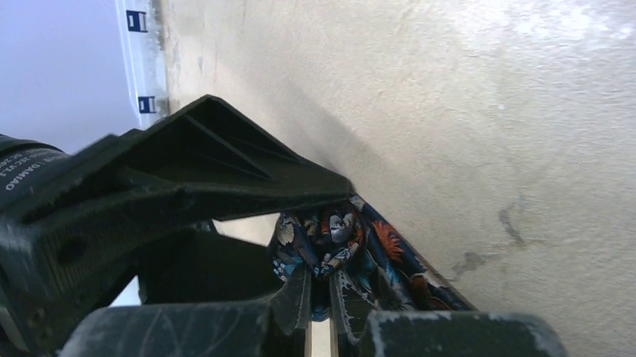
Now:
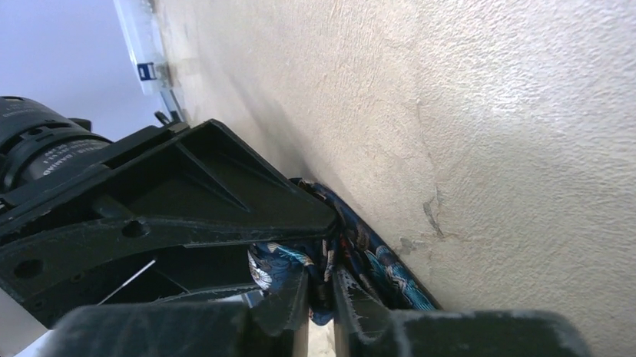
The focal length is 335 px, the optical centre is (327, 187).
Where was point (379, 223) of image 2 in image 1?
[437, 239]
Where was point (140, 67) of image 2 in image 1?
[140, 99]
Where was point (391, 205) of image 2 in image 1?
[455, 217]
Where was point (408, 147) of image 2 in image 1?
[483, 154]
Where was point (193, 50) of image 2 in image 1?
[206, 82]
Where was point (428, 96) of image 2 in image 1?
[514, 100]
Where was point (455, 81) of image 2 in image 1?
[549, 82]
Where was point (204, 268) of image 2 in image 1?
moved
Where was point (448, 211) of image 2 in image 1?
[533, 216]
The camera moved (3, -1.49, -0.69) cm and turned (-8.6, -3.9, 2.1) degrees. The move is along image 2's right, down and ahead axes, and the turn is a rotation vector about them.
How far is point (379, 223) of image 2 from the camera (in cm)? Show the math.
Same point in image 1: (437, 239)
Lens distortion: small
With the camera's turn undone = (437, 239) rotated by (8.6, 3.9, -2.1) degrees = (462, 184)
Disparity in x = 462 − 379 = 83 px
Pixels from centre = 462 − 327 = 135 px
Depth = (focal length × move right − pixels from centre × move ahead) ÷ disparity = (335 × 3 − 135 × (-0.69)) ÷ 83 = (1005 − (-93.15)) ÷ 83 = 1098.15 ÷ 83 = 13.2 cm
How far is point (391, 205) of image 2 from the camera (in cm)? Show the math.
Same point in image 1: (455, 217)
Lens distortion: small
With the camera's turn undone = (455, 217) rotated by (8.6, 3.9, -2.1) degrees = (482, 161)
Disparity in x = 482 − 391 = 91 px
Pixels from centre = 482 − 327 = 155 px
Depth = (focal length × move right − pixels from centre × move ahead) ÷ disparity = (335 × 3 − 155 × (-0.69)) ÷ 91 = (1005 − (-106.95)) ÷ 91 = 1111.95 ÷ 91 = 12.2 cm
